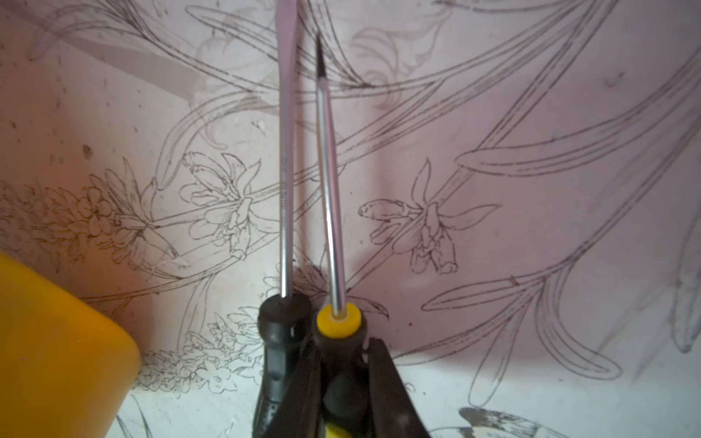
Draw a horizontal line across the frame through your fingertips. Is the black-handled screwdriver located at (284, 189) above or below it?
Above.

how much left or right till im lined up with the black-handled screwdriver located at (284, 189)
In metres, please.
Left by 0.024 m.

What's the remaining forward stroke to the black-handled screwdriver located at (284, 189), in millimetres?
26 mm.

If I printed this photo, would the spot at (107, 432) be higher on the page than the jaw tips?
No.

